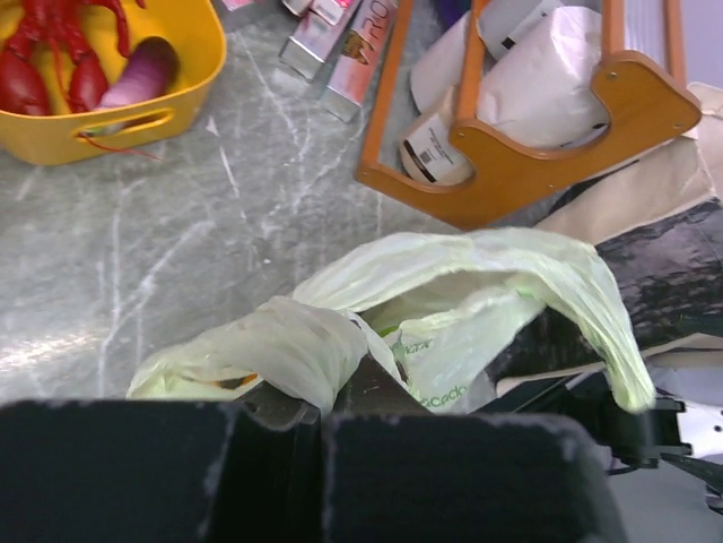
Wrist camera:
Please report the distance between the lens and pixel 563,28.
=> 14.7 inches
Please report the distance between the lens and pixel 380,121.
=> 22.4 inches
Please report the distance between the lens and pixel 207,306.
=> 17.5 inches
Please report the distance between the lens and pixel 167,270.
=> 17.1 inches
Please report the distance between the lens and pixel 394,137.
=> 23.5 inches
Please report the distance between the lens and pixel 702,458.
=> 18.9 inches
